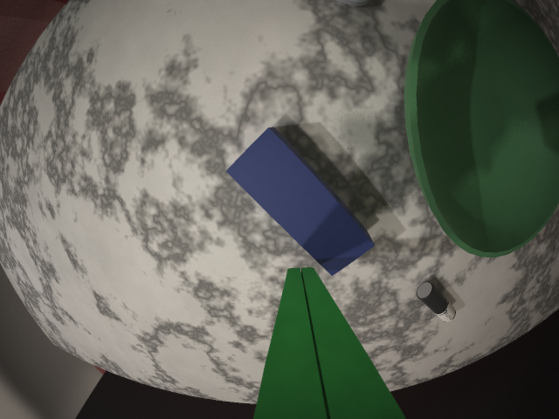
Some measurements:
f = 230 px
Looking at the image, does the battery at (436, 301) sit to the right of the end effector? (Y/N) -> Y
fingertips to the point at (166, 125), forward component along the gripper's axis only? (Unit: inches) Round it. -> 1 inch
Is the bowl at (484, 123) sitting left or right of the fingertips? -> right
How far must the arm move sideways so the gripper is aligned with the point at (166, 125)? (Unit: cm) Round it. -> left by 8 centimetres
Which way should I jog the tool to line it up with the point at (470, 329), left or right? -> right
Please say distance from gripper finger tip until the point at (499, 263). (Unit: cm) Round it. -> 18 centimetres
